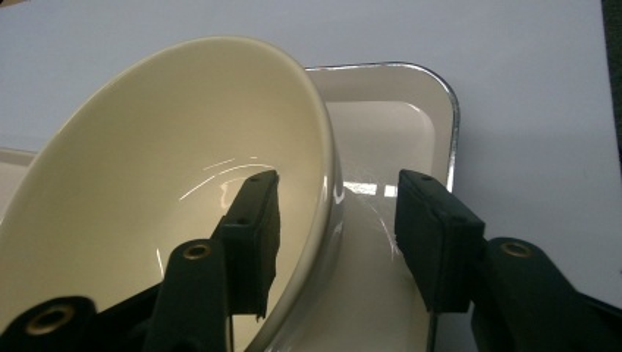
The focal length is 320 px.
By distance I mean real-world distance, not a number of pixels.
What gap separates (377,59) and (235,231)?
0.452 ft

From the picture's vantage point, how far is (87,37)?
31.8 centimetres

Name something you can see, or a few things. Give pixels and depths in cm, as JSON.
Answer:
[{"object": "bowl", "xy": [147, 182], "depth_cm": 14.4}]

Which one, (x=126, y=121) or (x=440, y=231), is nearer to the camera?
(x=440, y=231)

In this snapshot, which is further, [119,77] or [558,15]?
[558,15]

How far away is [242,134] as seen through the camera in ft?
0.455

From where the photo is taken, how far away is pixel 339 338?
118 millimetres

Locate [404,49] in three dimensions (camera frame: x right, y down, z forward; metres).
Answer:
(0.050, -0.067, 0.168)

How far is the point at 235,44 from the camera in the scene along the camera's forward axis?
10.6cm

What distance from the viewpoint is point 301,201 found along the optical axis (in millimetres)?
140

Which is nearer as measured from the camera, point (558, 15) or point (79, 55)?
point (558, 15)

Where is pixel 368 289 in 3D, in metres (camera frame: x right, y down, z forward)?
(0.022, 0.043, 0.121)

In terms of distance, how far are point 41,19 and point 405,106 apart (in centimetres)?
46.5

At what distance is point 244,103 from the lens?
125 millimetres

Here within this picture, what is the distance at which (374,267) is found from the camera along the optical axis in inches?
4.88

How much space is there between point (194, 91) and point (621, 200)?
0.159 metres

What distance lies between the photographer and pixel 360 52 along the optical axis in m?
0.178

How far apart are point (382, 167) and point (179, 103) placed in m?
0.090
